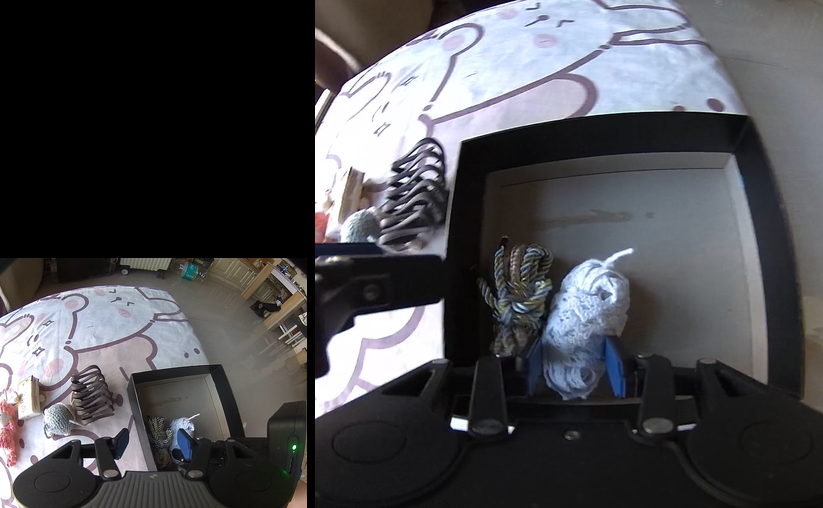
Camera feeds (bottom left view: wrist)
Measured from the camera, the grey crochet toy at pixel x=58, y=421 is 183 mm away.
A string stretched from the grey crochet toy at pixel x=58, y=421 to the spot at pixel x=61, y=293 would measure 441 mm.
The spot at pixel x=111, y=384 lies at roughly 275 mm from the camera.
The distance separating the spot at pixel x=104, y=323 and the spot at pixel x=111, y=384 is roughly 178 mm.
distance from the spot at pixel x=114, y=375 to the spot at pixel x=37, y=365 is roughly 189 mm
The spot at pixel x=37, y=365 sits 241 mm from the camera.
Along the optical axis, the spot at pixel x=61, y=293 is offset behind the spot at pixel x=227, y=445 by 227 mm.
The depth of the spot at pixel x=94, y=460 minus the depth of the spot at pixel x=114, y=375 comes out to -57 mm.
